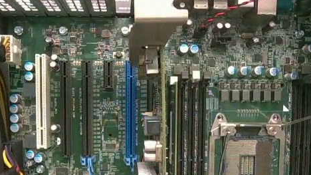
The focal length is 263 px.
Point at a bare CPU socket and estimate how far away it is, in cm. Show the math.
Position in the image: (250, 166)
Endpoints: (208, 164), (284, 164)
Span in pixels = 284 − 208 = 76 px
Actual span ≈ 7.7 cm
Depth = focal length × actual span ÷ span in pixels = 263 × 7.7 ÷ 76 = 26.6 cm
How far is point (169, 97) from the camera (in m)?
0.251
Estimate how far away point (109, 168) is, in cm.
25.4
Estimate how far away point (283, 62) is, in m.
0.255
